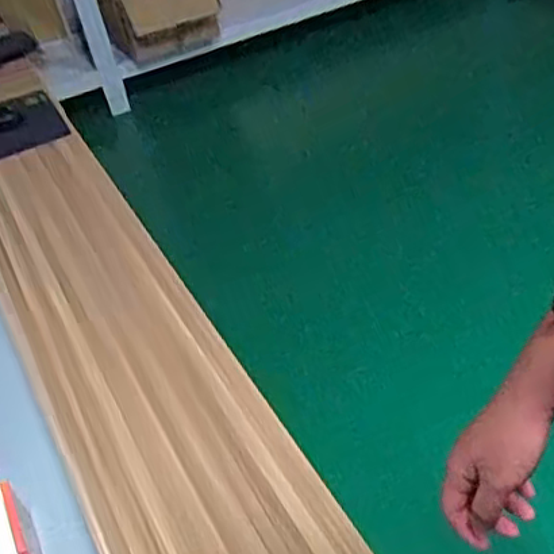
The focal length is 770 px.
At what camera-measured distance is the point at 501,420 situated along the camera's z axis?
1.732ft

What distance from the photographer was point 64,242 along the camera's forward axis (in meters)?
1.324

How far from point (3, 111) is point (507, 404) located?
4.574 feet

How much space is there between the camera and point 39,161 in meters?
1.399

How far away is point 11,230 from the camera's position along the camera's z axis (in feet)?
4.322

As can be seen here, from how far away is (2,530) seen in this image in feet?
1.929

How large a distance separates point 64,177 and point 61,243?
0.389ft

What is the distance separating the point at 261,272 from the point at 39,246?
2.094ft

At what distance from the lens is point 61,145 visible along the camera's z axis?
56.05 inches

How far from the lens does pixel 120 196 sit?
48.21 inches

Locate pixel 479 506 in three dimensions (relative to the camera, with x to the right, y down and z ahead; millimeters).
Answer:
(150, 169, 544)

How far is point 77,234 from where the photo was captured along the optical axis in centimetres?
132.7

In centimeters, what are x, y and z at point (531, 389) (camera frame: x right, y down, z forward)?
(17.5, 7.8, 51.4)

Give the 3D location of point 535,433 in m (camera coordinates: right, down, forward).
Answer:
(0.181, 0.109, 0.517)

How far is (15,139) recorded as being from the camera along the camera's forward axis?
1529 mm
